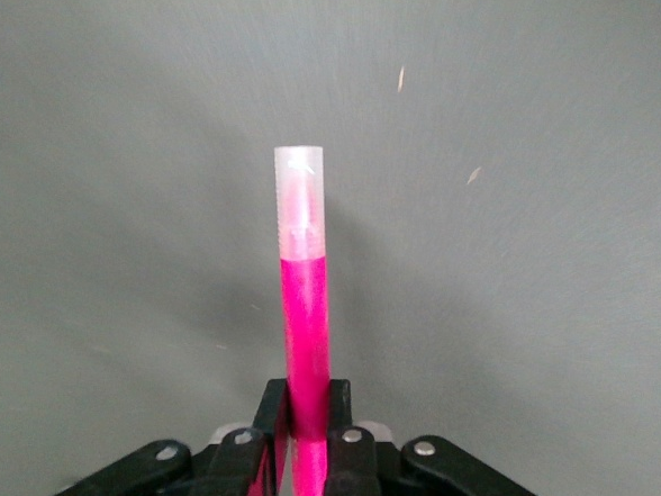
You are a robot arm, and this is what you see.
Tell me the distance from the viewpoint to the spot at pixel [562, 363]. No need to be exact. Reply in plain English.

The depth of the spot at pixel [562, 363] is 23 cm.

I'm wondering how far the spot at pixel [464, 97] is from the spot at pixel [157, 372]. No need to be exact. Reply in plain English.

The direct distance between the spot at pixel [157, 372] and the spot at pixel [464, 97] works out to 21 cm.

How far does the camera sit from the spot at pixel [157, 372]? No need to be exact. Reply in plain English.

The z-distance from the camera to the spot at pixel [157, 372] is 24 cm.

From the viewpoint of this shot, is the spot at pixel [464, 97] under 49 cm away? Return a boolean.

true

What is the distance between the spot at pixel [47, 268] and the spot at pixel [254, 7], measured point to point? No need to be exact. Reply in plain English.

The distance from the spot at pixel [47, 268] to the spot at pixel [254, 7] is 17 cm.

